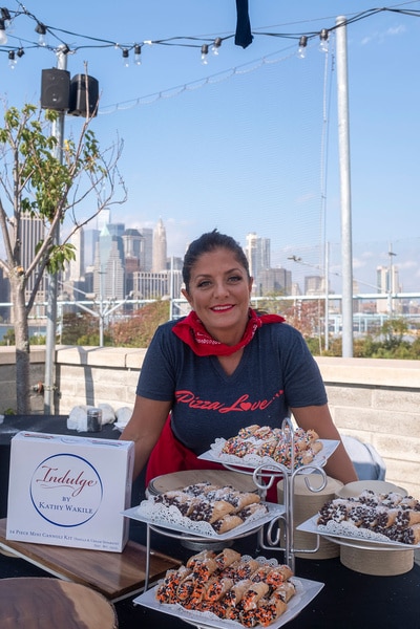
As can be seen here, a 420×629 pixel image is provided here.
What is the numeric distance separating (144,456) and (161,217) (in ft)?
16.0

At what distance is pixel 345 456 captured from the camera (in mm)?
1554

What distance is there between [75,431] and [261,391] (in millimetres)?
1332

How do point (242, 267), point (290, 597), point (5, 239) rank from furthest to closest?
point (5, 239)
point (242, 267)
point (290, 597)

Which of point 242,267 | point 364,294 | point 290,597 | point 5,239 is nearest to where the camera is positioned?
point 290,597

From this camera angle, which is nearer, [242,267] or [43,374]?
[242,267]

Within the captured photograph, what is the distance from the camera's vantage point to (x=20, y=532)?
1240 millimetres

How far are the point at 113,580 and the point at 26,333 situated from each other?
3.42 m

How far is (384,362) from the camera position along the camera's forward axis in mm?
3600

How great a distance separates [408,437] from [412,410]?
0.51ft

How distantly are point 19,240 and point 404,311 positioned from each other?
10.5 feet

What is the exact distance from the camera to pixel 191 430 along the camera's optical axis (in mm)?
1662

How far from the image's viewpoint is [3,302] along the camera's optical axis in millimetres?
6828

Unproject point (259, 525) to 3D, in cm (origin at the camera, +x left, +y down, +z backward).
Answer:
(-9, 36, -101)

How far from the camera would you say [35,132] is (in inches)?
170

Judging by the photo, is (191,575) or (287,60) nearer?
(191,575)

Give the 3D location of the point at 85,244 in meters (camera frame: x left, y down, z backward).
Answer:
(1.36, -0.76, -6.48)

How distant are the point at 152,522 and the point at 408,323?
4388mm

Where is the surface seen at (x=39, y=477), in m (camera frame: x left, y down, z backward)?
(0.36, 0.34, -1.24)

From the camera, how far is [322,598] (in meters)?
1.03

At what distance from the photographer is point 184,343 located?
1.72 metres

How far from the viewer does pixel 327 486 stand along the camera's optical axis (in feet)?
4.20

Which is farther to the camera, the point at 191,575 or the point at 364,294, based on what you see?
the point at 364,294
